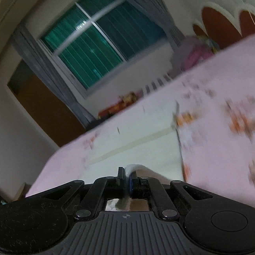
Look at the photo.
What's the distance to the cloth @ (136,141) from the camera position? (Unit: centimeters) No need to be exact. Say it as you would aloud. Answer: fifty centimetres
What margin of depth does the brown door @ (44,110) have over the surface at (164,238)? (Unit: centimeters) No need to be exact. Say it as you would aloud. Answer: two hundred thirty-seven centimetres
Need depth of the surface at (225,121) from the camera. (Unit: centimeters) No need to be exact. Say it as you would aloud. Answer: thirty centimetres
